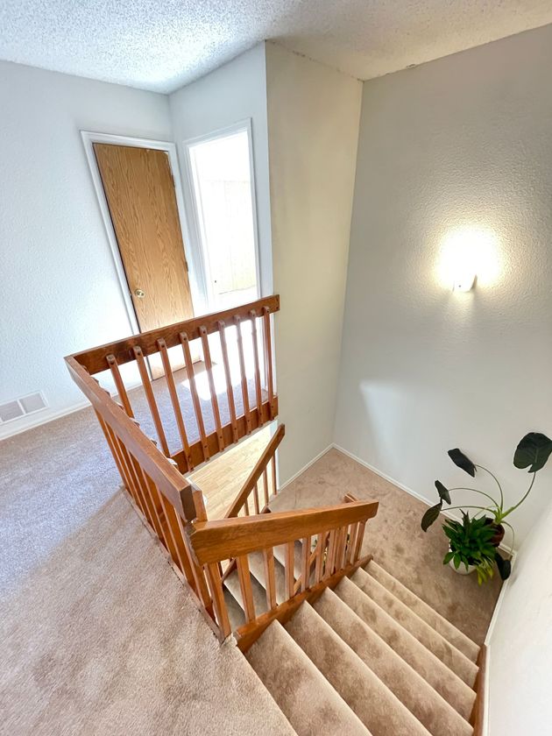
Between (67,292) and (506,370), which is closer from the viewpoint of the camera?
(506,370)

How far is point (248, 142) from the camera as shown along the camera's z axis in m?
1.93

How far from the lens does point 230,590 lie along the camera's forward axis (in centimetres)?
244

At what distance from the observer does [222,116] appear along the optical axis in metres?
2.10

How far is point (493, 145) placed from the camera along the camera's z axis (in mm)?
1793

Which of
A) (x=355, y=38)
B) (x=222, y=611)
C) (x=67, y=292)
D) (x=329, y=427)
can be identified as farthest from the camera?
(x=329, y=427)

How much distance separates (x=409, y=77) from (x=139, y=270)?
2.55 meters

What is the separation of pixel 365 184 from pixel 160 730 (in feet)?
10.4

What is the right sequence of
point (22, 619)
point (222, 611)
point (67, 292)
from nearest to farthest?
point (222, 611) < point (22, 619) < point (67, 292)

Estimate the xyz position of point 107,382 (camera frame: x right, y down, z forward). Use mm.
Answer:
(-1722, 148, 3111)

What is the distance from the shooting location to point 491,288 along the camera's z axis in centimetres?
204

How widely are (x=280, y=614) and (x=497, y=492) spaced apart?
208cm

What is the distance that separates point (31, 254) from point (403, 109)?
289 cm

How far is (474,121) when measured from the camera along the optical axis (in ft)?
5.97

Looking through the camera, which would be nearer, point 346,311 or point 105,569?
point 105,569

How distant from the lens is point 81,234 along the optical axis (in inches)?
101

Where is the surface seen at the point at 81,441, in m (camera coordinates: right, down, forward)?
(-1.61, 0.61, 2.52)

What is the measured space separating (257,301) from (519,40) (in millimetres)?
1957

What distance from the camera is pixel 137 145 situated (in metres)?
2.60

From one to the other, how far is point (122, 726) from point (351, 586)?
154 cm

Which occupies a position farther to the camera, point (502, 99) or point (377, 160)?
point (377, 160)

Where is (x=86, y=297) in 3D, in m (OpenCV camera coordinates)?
(-1.69, -0.63, 2.71)

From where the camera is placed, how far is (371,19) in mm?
1465
